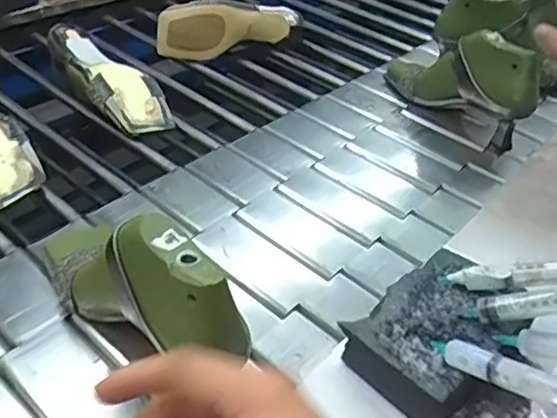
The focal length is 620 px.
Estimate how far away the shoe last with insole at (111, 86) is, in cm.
78.1
